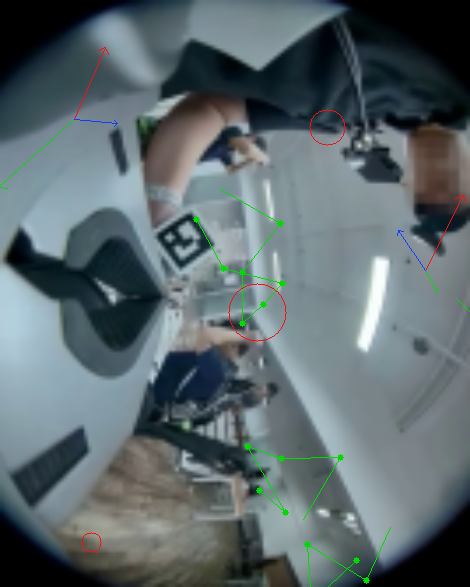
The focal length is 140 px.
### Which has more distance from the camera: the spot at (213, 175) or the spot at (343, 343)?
It's the spot at (213, 175).

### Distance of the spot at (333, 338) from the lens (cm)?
About 297 cm from the camera.

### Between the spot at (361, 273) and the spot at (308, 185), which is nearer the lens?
The spot at (361, 273), it seems.

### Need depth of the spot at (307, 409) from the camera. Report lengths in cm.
That's 182 cm.

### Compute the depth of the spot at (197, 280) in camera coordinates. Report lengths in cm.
Maybe 500 cm.

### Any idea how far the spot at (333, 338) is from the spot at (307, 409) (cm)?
189 cm or so.

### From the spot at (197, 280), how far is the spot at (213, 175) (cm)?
Somewhere around 379 cm.

